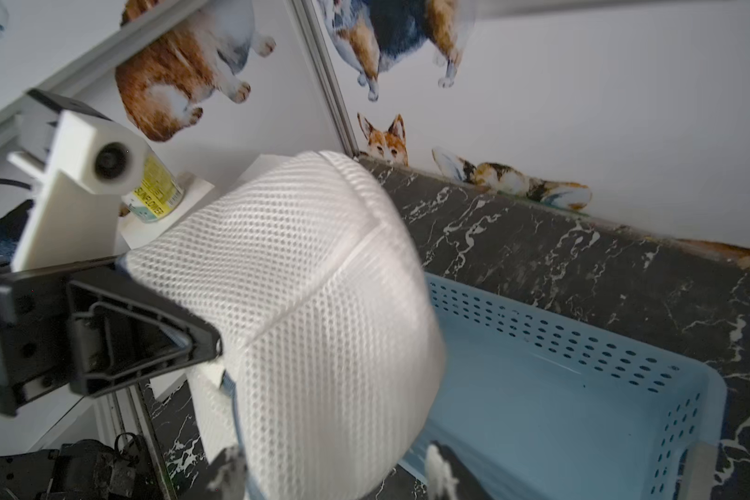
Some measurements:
Where does the blue basket at x=571, y=412 sit laterally compared with the fingertips, in inches?
right 10.4in

How far away from the viewer does the blue basket at x=571, y=412 sit, in inches?
~13.9in

